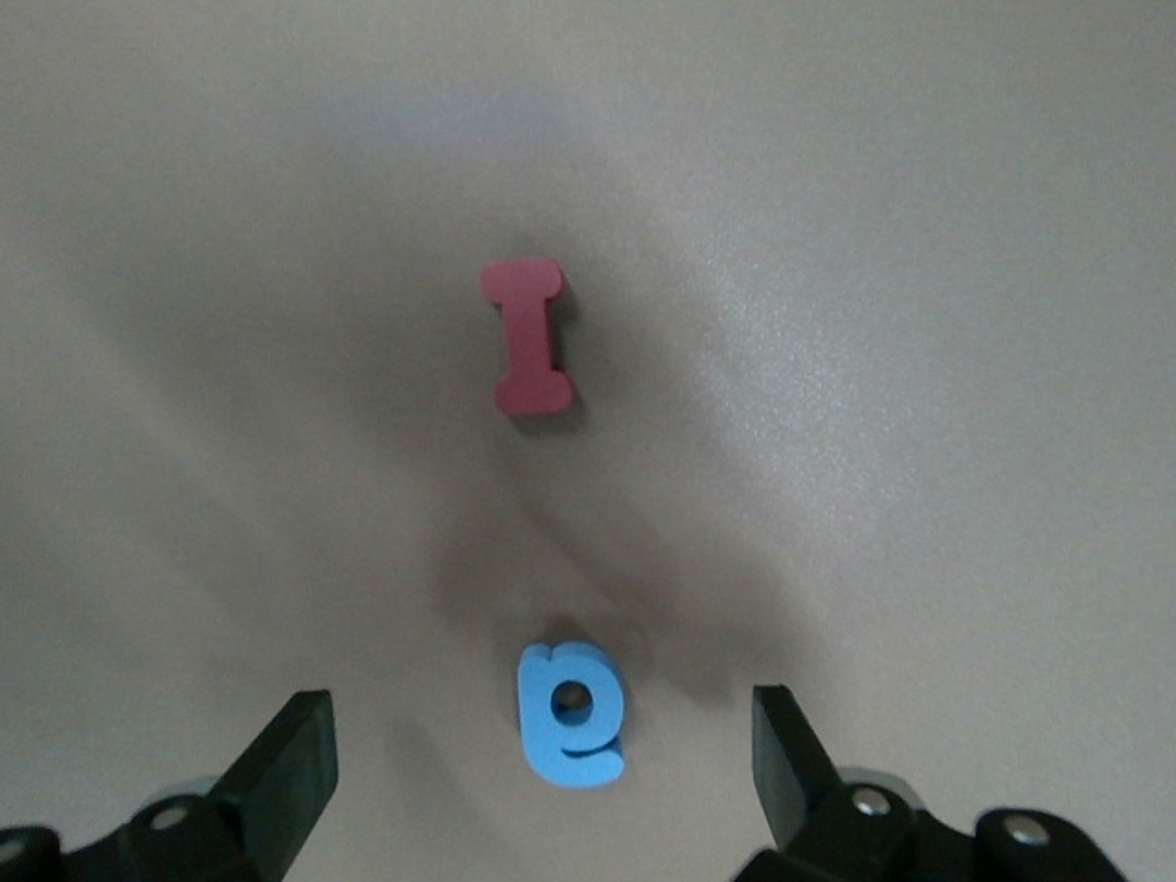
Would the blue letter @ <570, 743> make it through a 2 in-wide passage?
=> yes
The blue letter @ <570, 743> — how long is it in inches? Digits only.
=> 1.3
